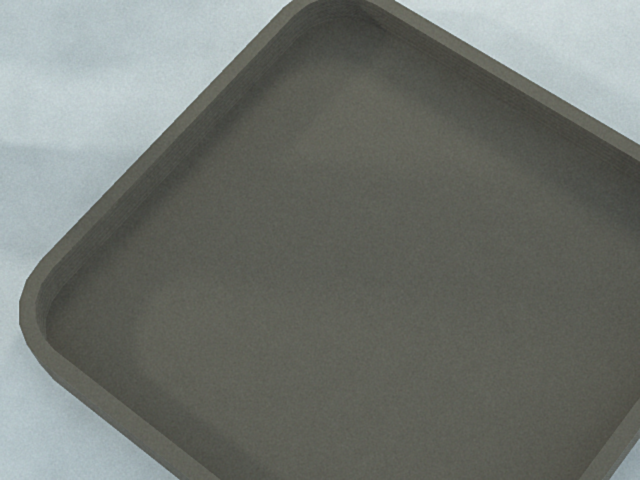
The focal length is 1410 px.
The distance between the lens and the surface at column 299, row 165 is 0.639 metres.
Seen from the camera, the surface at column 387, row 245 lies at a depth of 0.617 metres.
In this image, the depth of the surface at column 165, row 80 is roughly 0.671 metres.
